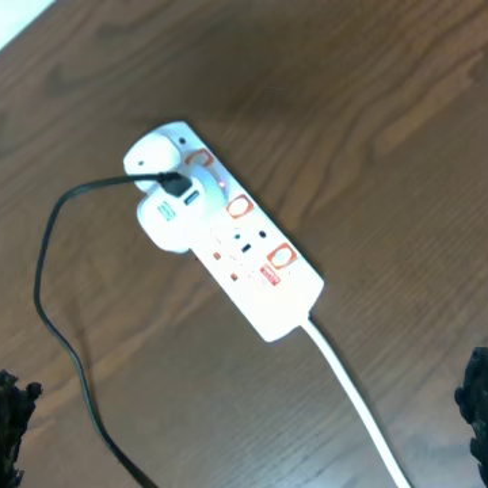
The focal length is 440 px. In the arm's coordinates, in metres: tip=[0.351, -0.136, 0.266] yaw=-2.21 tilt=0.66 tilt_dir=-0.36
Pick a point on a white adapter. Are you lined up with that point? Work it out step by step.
White adapter: at (212, 222)
Spot straight below the gripper: (300, 350)
Error right in the picture ≈ -0.067 m
Error up in the picture ≈ 0.101 m
Picture right, in the arm's axes = (cos(yaw), sin(yaw)) = (cos(-2.21), sin(-2.21)) = (-0.597, -0.803)
Picture up, in the arm's axes = (-sin(yaw), cos(yaw)) = (0.803, -0.597)
Move = error right × picture right + error up × picture up = -0.067 × (-0.597, -0.803) + 0.101 × (0.803, -0.597) = (0.121, -0.006) m
Target = tip + move = (0.351, -0.136) + (0.121, -0.006) = (0.472, -0.142) m
Length of the move = √(0.121² + (-0.006)²) = 0.121 m
Lined up (within 0.02 m)? 0.121 ≥ 0.02, so no
